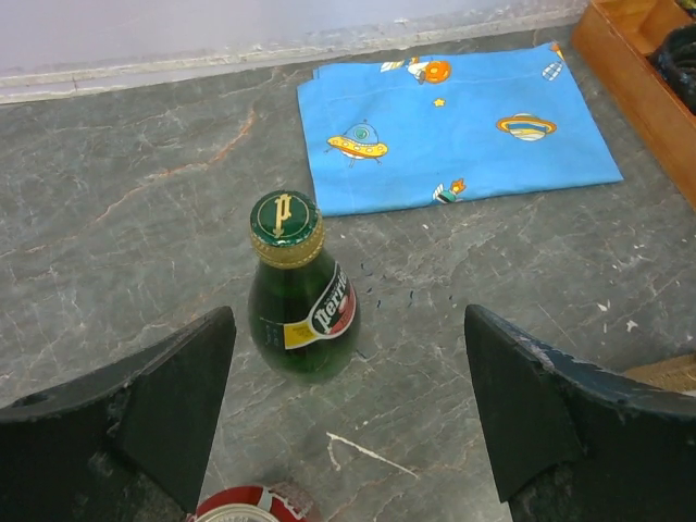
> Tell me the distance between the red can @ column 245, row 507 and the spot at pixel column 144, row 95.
0.401 m.
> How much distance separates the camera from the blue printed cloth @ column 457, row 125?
0.406 m.
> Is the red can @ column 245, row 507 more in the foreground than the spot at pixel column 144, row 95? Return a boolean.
True
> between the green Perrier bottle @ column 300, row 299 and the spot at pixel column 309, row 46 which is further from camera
The spot at pixel column 309, row 46.
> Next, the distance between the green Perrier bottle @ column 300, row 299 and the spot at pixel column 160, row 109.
0.326 m.
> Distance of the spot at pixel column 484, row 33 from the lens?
0.476 m.
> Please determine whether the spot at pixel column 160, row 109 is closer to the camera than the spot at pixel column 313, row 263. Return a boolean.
False
